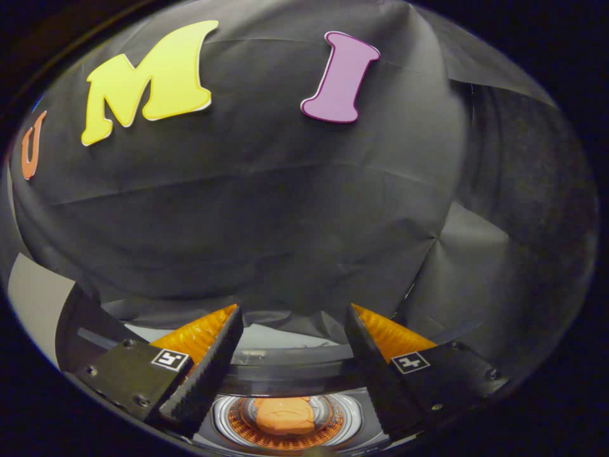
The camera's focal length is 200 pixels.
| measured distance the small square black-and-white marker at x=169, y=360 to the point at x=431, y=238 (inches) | 24 |
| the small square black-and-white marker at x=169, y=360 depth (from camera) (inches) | 2 |
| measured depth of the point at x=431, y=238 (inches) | 20 |
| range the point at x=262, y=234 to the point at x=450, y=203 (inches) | 20 |
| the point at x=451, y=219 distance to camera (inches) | 17 |
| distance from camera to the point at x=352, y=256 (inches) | 22 |
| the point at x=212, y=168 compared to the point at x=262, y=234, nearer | point at x=212, y=168 |
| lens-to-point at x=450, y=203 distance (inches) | 17 |
